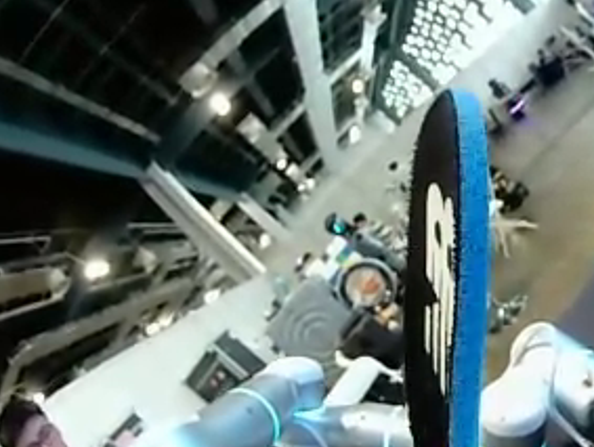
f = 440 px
Operator: How much distance separates the camera from the point at (252, 124) (m)? Digits only.
Robot: 7.50
Operator: Identify the one closer to the camera: the point at (288, 84) or the point at (229, 45).
Robot: point at (229, 45)
Operator: distance from camera to the point at (252, 91) (m)? Digits only.
Robot: 6.93
Operator: Camera-to-point at (332, 70) range (m)? Digits only.
Robot: 7.50
Operator: Determine the distance from the point at (332, 70) to the point at (252, 91). I need it in m. Digits only.
Robot: 1.52
Operator: Range to the point at (120, 299) (m)? Digits only.
Robot: 7.12
Operator: What is the true 3D distance from the point at (229, 45) to the point at (166, 286) (m)? Digits only.
Robot: 4.01
Operator: does the point at (166, 286) sit further than 5 m away from the lens
(yes/no)
Robot: yes
